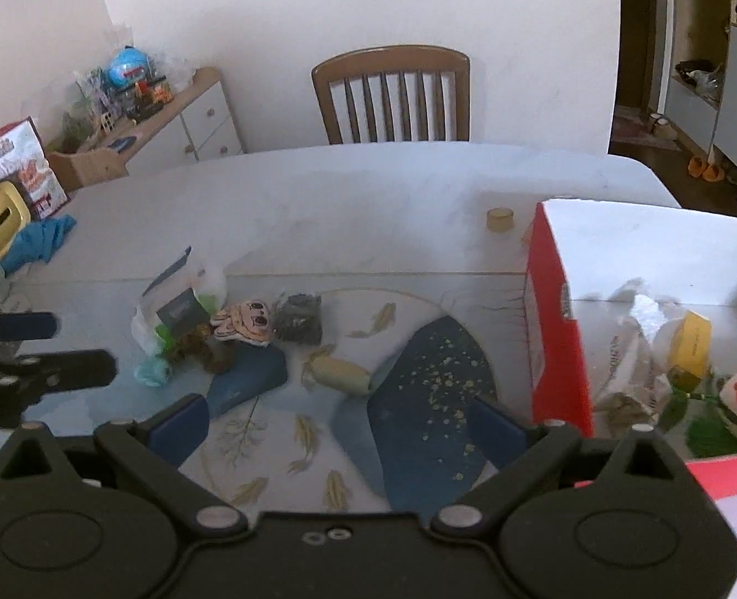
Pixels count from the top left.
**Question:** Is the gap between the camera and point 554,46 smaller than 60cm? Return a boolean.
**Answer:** False

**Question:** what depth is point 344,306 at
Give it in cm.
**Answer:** About 39.4cm

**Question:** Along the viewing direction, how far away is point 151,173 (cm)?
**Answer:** About 70.1cm

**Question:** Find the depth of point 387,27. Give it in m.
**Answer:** About 1.016m

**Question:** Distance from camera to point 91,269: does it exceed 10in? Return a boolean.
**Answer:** True

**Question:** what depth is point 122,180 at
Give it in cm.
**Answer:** About 71.6cm

